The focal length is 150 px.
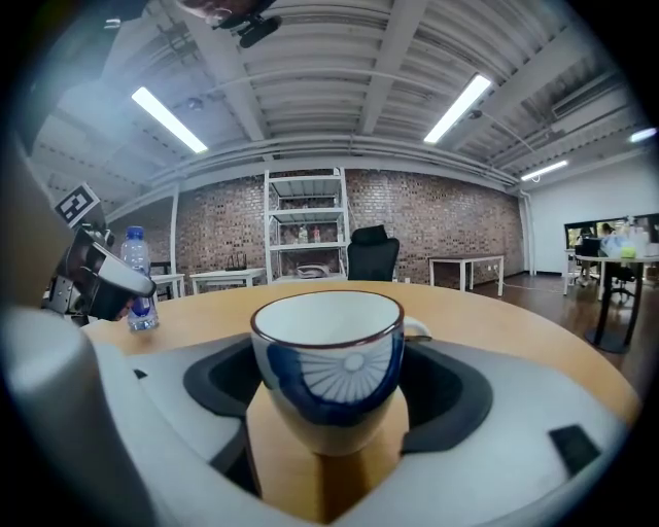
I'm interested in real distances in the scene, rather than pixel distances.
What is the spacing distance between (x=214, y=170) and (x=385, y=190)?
3154 millimetres

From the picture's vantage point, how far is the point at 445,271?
8.795 ft

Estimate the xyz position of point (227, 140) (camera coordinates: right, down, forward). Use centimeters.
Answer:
(-174.1, -198.4, 200.6)

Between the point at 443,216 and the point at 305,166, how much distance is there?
9.142 feet

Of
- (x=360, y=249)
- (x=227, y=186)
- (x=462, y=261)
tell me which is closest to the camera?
(x=360, y=249)

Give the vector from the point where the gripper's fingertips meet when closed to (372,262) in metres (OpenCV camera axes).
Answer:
(0.385, -0.001, 1.250)

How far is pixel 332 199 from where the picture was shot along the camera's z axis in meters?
2.405

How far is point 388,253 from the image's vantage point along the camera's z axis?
128.6 cm

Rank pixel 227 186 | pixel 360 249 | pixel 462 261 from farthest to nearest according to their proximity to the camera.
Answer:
pixel 227 186 > pixel 462 261 > pixel 360 249

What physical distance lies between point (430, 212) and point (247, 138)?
11.706 ft

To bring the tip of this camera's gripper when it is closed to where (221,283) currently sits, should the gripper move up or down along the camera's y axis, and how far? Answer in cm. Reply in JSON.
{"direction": "down", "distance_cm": 23.8}

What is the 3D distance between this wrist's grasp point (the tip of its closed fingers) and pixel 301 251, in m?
2.329

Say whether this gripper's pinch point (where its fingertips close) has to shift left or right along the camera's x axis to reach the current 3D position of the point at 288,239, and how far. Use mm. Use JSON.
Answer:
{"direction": "left", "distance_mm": 617}

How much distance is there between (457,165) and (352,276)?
128.04 inches

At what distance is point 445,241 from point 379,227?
2.287 metres

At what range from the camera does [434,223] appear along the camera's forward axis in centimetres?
265.6

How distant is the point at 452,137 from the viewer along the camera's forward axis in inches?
78.15

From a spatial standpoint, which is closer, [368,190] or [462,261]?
[462,261]

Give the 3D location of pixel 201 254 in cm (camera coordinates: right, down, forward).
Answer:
(-227.6, -4.1, 232.4)

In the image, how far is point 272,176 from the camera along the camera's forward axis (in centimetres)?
244.8

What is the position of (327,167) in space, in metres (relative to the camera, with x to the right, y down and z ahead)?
(-0.027, -1.517, 2.428)

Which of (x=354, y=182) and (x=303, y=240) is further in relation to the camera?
(x=354, y=182)

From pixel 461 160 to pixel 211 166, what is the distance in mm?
4528

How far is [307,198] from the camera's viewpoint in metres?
2.379

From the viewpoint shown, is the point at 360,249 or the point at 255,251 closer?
the point at 360,249

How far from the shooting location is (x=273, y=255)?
7.367 feet

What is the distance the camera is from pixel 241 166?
2326 mm
